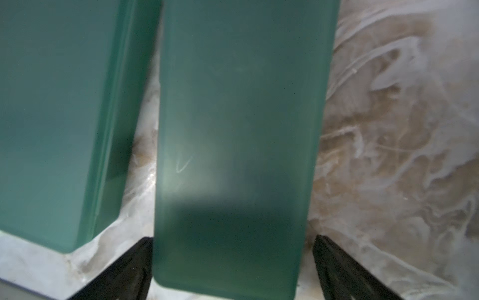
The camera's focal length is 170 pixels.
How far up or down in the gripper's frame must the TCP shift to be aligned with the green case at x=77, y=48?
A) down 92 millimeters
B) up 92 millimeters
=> B)
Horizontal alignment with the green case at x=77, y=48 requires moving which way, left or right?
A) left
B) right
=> A)
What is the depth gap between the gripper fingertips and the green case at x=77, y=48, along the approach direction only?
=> 19 millimeters
